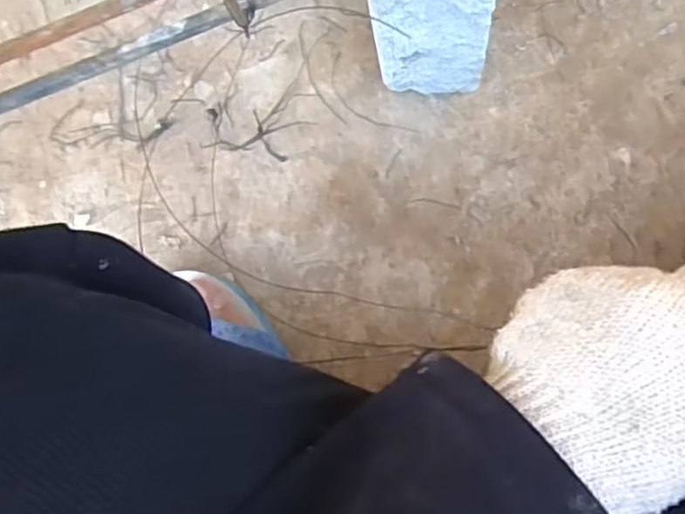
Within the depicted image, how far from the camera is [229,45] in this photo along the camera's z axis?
0.544 m

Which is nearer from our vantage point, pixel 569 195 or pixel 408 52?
pixel 408 52

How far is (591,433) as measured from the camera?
0.728ft

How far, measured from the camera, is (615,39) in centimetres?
51.6

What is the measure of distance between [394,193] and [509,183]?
0.093 metres

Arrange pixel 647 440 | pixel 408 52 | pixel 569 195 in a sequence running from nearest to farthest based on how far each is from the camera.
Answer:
pixel 647 440 → pixel 408 52 → pixel 569 195

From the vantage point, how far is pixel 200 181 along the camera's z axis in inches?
22.02

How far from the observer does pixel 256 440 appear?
28.5cm

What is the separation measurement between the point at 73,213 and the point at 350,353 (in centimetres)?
25.7

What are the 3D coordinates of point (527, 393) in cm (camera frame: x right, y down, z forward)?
(6.4, 4.5, 23.7)

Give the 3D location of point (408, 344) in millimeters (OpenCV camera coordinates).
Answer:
(53, 65, 542)

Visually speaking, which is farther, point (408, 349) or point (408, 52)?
point (408, 349)

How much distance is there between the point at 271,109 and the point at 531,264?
9.57 inches

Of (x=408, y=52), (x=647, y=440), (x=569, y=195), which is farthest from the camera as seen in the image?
(x=569, y=195)

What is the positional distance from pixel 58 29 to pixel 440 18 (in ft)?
0.761

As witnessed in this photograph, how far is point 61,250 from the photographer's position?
29.4cm

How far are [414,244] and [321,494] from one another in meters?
0.301

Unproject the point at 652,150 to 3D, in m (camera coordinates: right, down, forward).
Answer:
(0.250, -0.087, 0.517)

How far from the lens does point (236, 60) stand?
1.794 ft

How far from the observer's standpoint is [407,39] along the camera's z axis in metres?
0.445

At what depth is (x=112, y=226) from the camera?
1.878ft

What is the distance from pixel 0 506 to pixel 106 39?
16.85 inches

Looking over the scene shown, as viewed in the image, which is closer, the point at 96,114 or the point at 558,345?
the point at 558,345
